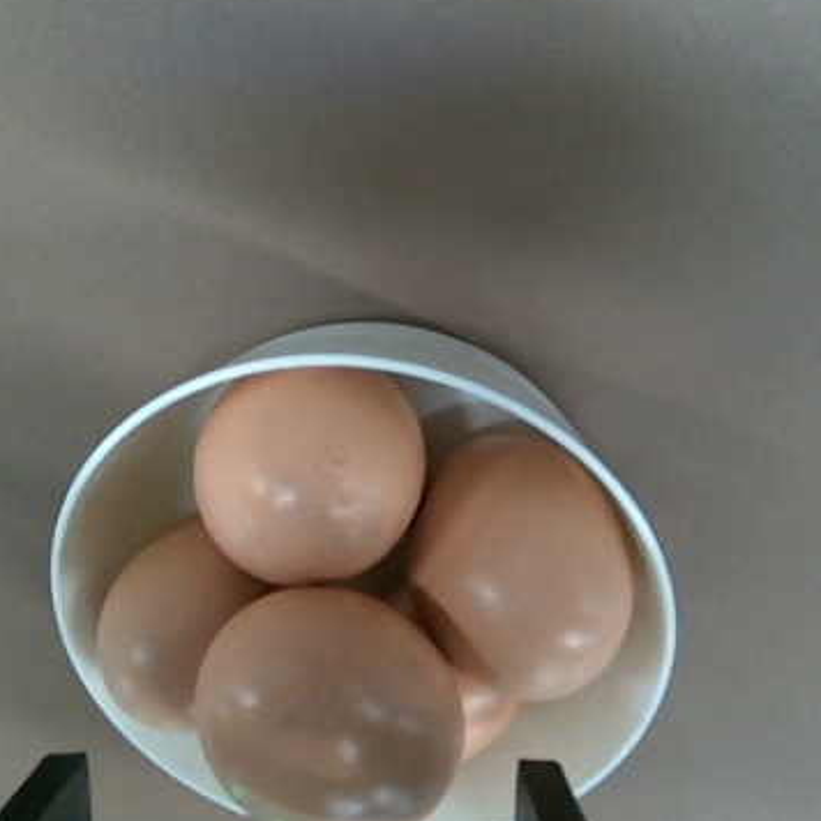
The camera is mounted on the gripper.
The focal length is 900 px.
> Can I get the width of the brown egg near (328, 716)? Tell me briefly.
Approximately 0.047 metres.
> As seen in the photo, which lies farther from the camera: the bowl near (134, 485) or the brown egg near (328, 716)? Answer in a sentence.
The more distant is the bowl.
